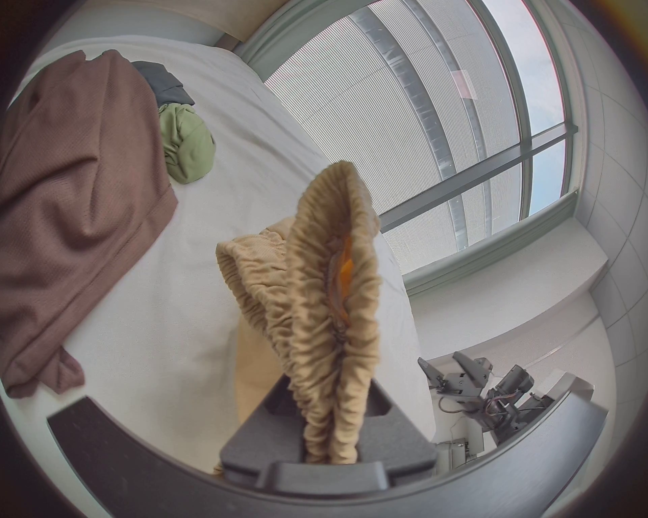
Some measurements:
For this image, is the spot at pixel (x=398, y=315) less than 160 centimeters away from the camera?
yep
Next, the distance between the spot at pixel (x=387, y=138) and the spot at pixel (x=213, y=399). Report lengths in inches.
Somewhere around 56 inches.
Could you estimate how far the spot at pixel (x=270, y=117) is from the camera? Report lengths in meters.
0.48 meters.
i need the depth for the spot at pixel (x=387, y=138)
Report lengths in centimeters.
Roughly 101 centimeters.
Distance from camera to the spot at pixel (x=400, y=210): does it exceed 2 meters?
nope
